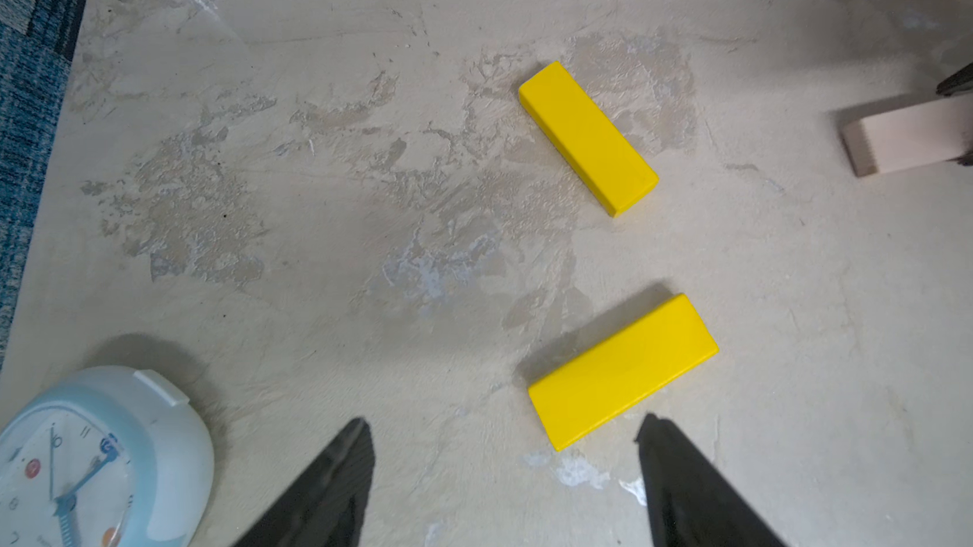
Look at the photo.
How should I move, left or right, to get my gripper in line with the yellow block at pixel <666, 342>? right
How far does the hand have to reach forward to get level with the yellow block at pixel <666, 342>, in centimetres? 8.3 cm
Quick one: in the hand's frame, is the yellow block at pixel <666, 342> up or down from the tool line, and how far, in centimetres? 4.9 cm down
